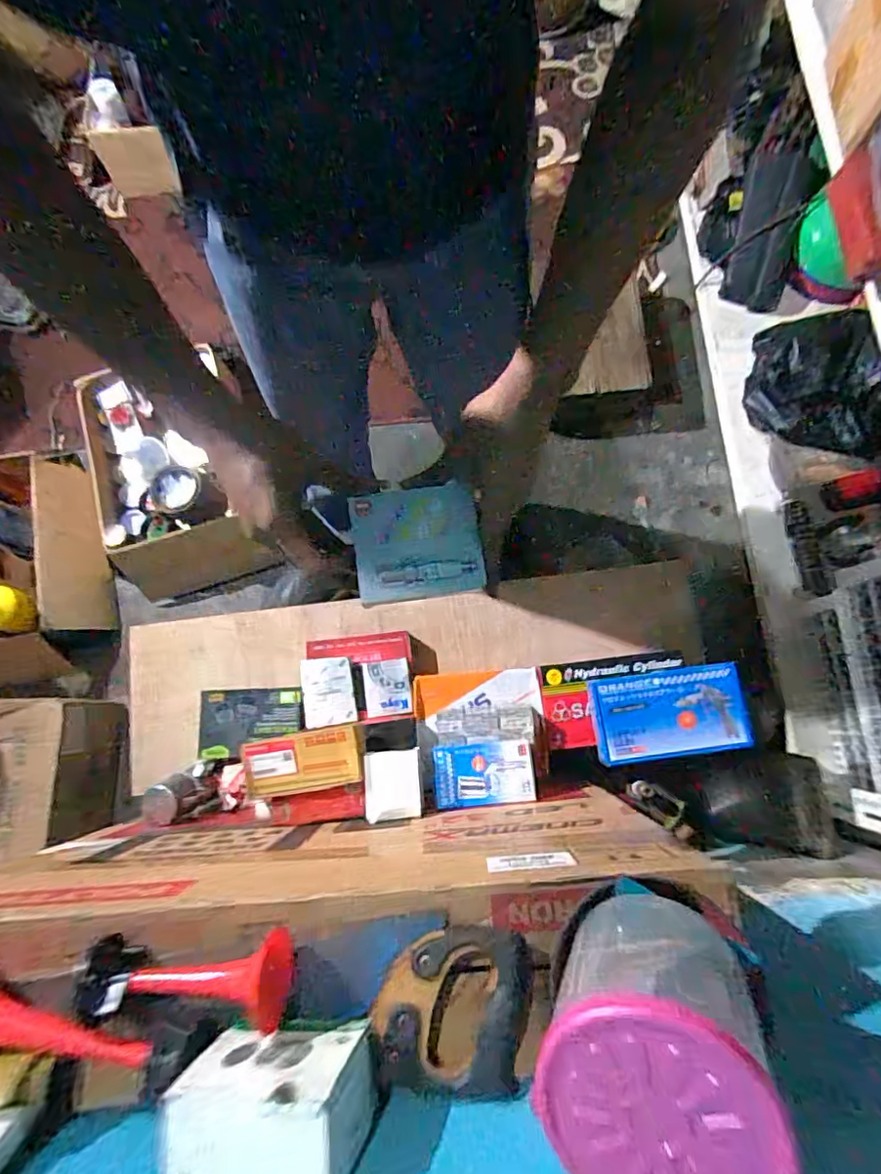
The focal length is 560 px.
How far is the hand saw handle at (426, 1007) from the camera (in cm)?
43.9
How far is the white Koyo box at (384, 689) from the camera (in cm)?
100.4
